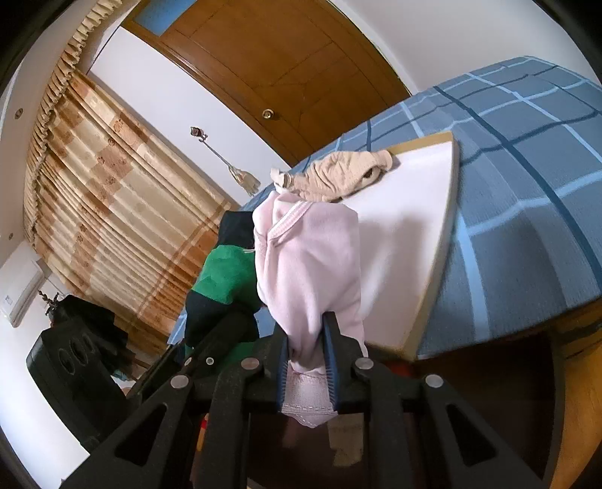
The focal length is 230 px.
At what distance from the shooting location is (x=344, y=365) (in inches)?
3.54

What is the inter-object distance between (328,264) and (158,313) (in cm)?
238.1

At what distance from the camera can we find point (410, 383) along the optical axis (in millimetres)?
78

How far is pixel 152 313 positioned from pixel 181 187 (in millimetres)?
1426

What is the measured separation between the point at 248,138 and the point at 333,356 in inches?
56.06

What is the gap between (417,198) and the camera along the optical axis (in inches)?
9.11

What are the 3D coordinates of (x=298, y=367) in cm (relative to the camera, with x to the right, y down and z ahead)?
(-0.4, 6.1, 12.4)

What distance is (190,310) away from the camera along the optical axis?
161mm

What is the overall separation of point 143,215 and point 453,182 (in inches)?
69.47

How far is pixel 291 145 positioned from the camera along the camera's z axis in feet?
4.18

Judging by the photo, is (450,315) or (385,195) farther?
(385,195)

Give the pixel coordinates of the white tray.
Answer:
(406, 241)

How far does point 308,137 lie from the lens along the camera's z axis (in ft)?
4.06

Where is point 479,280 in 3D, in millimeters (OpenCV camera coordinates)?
(120, 14, 129)

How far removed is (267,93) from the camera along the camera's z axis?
41.35 inches

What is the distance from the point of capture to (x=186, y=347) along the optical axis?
16.6cm

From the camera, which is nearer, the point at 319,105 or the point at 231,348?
the point at 231,348

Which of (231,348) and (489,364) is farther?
(231,348)
